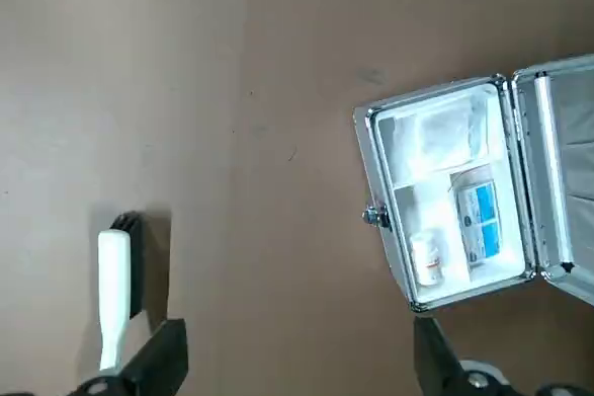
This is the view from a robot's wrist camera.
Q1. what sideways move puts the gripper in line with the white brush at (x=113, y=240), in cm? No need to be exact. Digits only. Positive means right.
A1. -26

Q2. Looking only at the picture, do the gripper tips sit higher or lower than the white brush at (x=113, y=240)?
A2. lower

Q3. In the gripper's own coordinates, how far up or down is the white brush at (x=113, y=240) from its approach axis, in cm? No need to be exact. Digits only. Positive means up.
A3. -6

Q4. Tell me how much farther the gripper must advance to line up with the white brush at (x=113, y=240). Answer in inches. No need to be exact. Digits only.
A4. 13

